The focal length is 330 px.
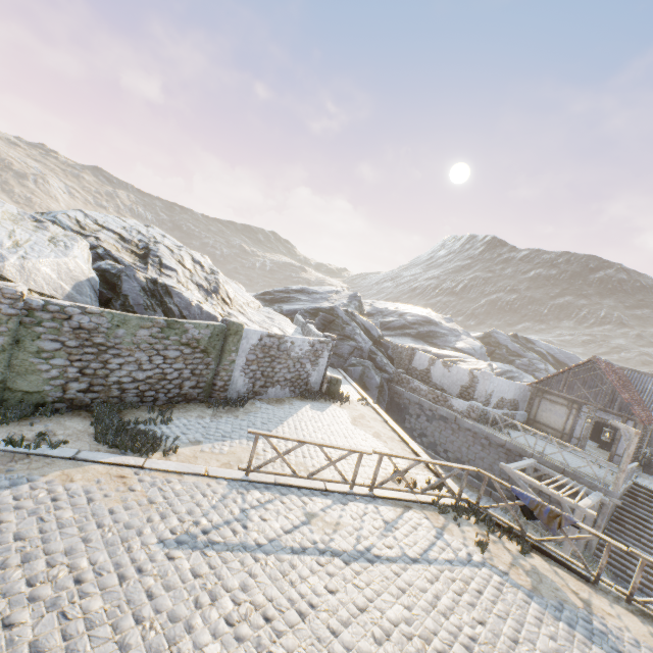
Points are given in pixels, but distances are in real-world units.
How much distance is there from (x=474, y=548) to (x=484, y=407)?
47.4 ft

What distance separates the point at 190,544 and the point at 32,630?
2220mm

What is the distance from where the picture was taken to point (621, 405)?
63.8 ft

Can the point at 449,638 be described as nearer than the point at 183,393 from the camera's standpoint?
Yes

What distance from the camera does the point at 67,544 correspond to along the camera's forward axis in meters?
5.29

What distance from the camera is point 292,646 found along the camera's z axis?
185 inches

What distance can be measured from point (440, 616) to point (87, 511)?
264 inches

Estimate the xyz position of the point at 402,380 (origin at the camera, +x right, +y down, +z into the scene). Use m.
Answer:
(5.82, 4.10, 25.02)

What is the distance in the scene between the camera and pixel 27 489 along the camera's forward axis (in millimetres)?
6145

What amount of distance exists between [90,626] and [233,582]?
6.41ft

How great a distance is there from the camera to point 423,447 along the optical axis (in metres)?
22.1

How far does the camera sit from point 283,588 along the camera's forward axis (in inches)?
219

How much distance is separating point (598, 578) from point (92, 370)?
14252mm

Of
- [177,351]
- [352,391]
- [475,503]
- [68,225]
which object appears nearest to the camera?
[475,503]

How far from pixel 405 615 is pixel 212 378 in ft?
30.3

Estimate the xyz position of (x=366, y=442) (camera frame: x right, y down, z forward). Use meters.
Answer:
(1.57, 4.52, 12.74)

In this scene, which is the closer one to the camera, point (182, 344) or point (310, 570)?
point (310, 570)

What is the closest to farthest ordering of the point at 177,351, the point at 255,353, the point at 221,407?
the point at 177,351 → the point at 221,407 → the point at 255,353

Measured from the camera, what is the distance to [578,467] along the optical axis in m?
16.0

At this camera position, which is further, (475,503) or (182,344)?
(182,344)

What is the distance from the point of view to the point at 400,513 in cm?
865

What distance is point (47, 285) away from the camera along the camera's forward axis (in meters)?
10.1

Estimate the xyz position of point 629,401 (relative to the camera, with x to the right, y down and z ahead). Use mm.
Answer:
(17518, 4343, 18906)
